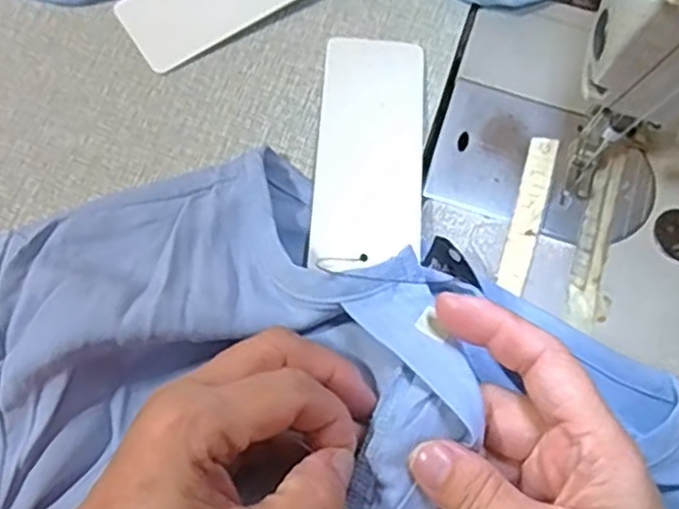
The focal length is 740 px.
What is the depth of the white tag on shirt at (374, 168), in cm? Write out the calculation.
Edges: (371, 40), (363, 268)
Physical size ≈ 10.0 cm
Apparent size = √((371 − 363)² + (268 − 40)²) = 228 px
Depth = focal length × physical size / apparent size = 740 × 10.0 / 228 = 32.5 cm
